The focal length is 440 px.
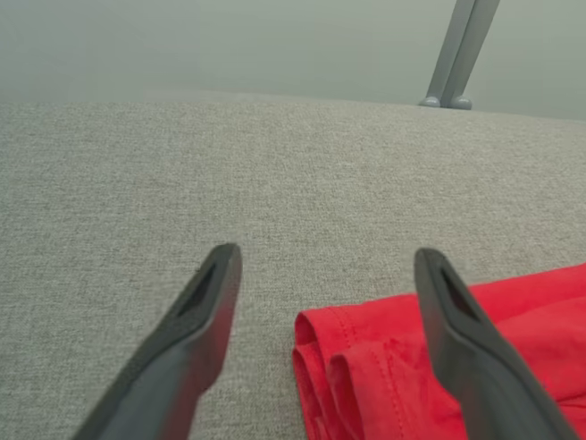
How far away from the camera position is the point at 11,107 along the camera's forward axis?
12.07 inches

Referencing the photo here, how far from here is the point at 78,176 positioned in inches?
10.16

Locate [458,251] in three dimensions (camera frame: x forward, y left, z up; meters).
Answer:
(0.242, -0.093, -0.018)

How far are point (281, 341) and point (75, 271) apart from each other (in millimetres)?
102

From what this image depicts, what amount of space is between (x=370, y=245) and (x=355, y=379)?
4.25 inches

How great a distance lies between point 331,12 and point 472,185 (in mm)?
365

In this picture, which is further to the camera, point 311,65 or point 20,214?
point 311,65

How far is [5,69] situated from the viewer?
506mm

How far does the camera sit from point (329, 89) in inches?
25.18

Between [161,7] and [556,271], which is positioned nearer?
[556,271]

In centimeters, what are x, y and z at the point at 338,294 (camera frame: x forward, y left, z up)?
(21.0, -2.2, -3.6)

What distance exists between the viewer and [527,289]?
208 millimetres

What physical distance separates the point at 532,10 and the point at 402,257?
1.903ft

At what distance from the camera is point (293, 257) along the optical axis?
0.739ft

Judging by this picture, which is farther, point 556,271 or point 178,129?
point 178,129

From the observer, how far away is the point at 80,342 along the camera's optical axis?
0.179 m

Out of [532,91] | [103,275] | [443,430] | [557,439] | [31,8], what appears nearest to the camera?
[557,439]

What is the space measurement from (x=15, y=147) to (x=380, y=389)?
25.9cm

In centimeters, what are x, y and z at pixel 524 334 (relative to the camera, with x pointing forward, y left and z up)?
(17.0, -9.3, -4.6)

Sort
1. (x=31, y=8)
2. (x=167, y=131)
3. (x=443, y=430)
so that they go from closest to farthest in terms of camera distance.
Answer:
1. (x=443, y=430)
2. (x=167, y=131)
3. (x=31, y=8)

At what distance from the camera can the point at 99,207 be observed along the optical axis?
0.240 metres

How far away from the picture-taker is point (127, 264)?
211 mm

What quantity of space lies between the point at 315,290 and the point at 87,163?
0.525 feet
